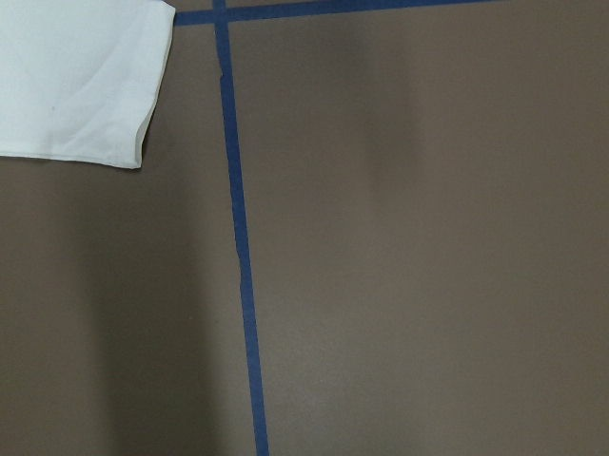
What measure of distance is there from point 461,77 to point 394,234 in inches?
5.18

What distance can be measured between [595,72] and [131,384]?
0.44 meters

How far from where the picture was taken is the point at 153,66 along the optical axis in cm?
32.8

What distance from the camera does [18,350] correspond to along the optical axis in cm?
34.5

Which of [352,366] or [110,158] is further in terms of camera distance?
[352,366]

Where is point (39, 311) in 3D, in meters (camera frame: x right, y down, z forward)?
(-0.208, 0.066, 0.343)

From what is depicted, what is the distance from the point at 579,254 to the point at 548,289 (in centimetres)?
3.8

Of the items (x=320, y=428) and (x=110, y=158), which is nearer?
(x=110, y=158)

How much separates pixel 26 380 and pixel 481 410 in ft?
1.20

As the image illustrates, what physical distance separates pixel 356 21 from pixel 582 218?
23.6 cm

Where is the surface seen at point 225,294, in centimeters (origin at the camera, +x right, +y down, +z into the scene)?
(-6.4, 5.4, 34.7)

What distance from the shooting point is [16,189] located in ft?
1.10

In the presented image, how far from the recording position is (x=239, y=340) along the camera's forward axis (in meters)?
0.35

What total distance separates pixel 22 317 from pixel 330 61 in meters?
0.31

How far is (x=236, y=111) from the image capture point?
13.25 inches

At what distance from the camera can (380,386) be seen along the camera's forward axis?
1.162 ft

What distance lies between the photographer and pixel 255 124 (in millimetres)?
338

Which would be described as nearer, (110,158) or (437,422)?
(110,158)

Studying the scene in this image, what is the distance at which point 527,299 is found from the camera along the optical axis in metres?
0.35

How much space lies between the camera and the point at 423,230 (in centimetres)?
34.8

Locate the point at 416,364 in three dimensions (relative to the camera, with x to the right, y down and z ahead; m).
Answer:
(0.089, 0.111, 0.354)
